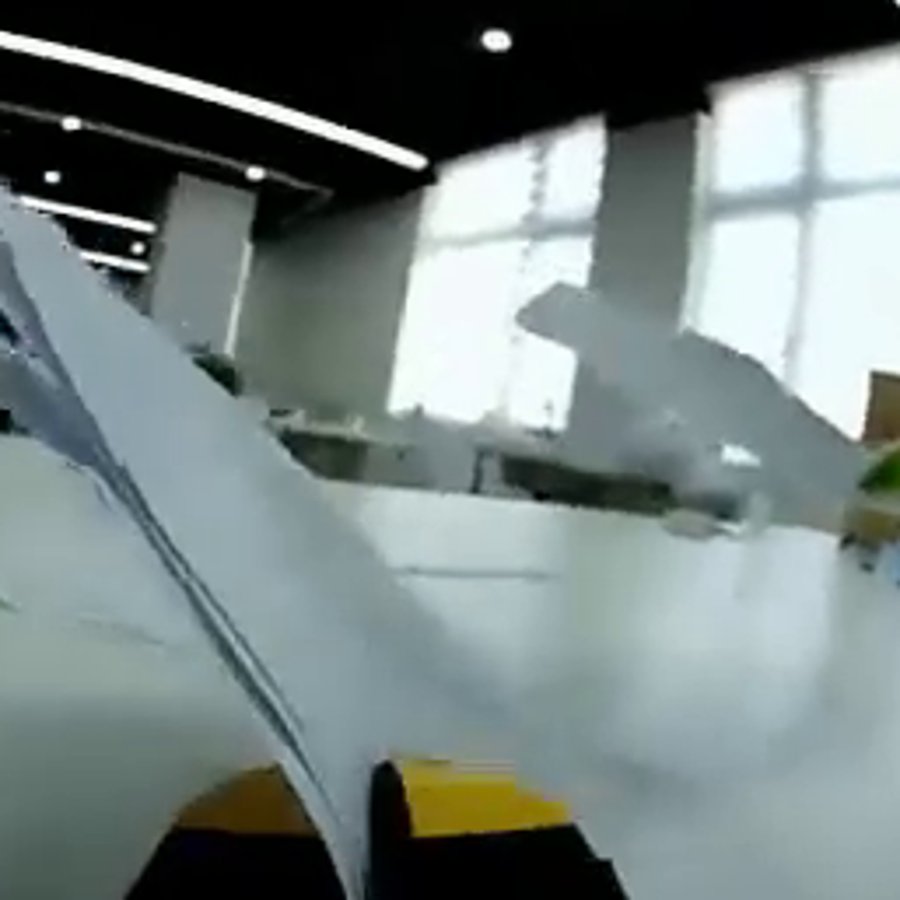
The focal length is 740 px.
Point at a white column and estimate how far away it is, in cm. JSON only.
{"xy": [201, 253], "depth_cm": 597.5}
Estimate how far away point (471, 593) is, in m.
0.545
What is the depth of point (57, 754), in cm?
19.9
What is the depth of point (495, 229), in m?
4.387
